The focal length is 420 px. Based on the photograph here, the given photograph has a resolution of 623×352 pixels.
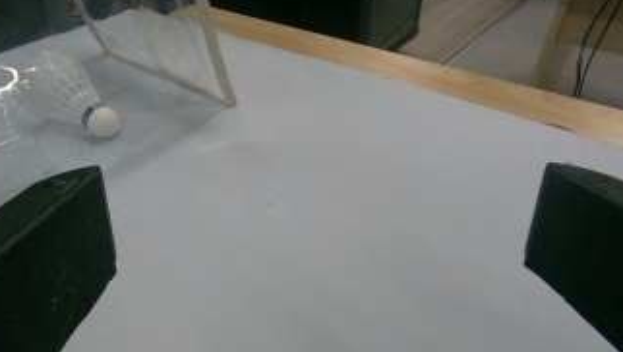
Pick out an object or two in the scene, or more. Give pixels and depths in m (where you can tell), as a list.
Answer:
- bag [200,22]
- shuttlecock [74,95]: 0.345 m

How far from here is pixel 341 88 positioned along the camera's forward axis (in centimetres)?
40.0

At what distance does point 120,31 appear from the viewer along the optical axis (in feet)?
1.449

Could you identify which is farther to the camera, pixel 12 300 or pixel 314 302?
pixel 314 302

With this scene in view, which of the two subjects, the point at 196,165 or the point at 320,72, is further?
the point at 320,72

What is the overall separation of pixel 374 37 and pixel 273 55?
1329 millimetres

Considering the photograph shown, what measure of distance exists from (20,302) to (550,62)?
1611mm

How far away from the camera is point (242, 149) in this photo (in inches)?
12.92

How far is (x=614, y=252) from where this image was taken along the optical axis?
0.241 feet

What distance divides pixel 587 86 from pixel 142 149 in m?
2.069

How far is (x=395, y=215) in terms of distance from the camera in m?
0.273

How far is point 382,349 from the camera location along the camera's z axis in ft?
0.666

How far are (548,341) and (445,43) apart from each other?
217.7cm

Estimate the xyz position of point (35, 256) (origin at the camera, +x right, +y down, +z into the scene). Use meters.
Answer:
(-0.044, 0.013, 0.063)

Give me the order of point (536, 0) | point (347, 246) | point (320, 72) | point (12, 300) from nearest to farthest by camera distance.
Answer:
point (12, 300), point (347, 246), point (320, 72), point (536, 0)

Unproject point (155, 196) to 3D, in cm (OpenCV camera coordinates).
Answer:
(-10.9, 1.4, 28.7)

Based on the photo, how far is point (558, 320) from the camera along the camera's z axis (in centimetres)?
21.5

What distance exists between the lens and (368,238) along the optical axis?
0.844ft
